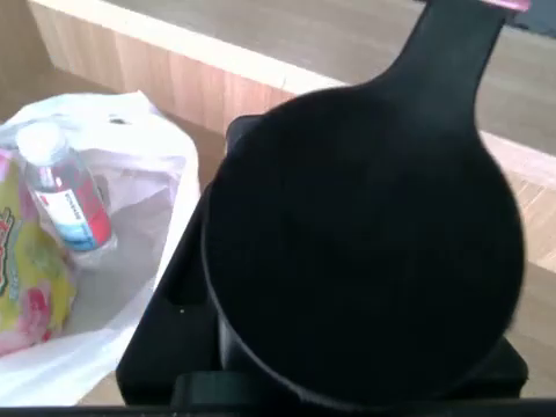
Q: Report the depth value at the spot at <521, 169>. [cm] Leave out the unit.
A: 26.2
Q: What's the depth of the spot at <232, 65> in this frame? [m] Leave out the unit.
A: 0.319
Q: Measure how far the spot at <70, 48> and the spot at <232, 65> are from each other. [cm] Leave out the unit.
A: 44.5
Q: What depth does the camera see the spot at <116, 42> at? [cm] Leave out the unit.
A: 54.5
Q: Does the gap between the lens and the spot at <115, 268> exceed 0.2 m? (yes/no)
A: Yes
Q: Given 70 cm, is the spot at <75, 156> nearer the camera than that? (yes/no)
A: Yes
